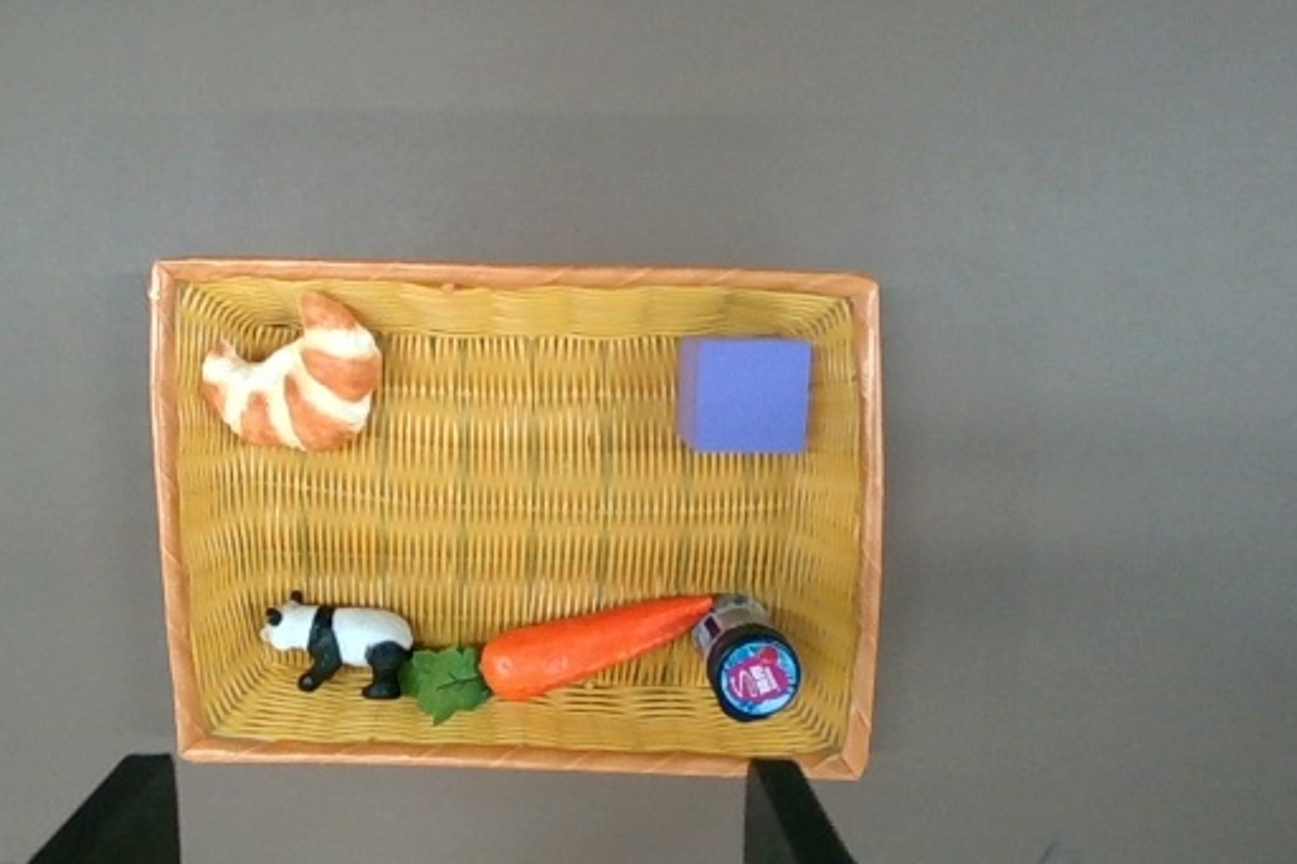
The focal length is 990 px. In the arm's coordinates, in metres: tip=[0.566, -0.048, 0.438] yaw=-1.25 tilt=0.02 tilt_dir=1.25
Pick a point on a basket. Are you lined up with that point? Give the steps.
Basket: at (518, 487)
Going straight down, the gripper lands at: (516, 492)
Error right in the image ≈ 0.001 m
Error up in the image ≈ 0.003 m
Image right, in the arm's axes = (cos(yaw), sin(yaw)) = (cos(-1.25), sin(-1.25)) = (0.315, -0.949)
Image up, in the arm's axes = (-sin(yaw), cos(yaw)) = (0.949, 0.315)
Move = error right · image right + error up · image up = 0.001 · (0.315, -0.949) + 0.003 · (0.949, 0.315) = (0.003, 0.000) m
New position = tip + move = (0.566, -0.048) + (0.003, 0.000) = (0.569, -0.048) m
Length of the move = √(0.003² + 0.000²) = 0.003 m
Lined up (within 0.02 m)? 0.003 < 0.02, so yes
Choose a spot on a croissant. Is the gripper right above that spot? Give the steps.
Croissant: at (307, 396)
Going straight down, the gripper lands at: (516, 492)
Error right in the image ≈ -0.115 m
Error up in the image ≈ 0.061 m
Image right, in the arm's axes = (cos(yaw), sin(yaw)) = (cos(-1.25), sin(-1.25)) = (0.315, -0.949)
Image up, in the arm's axes = (-sin(yaw), cos(yaw)) = (0.949, 0.315)
Move = error right · image right + error up · image up = -0.115 · (0.315, -0.949) + 0.061 · (0.949, 0.315) = (0.022, 0.128) m
New position = tip + move = (0.566, -0.048) + (0.022, 0.128) = (0.588, 0.080) m
Length of the move = √(0.022² + 0.128²) = 0.130 m
Lined up (within 0.02 m)? 0.130 ≥ 0.02, so no
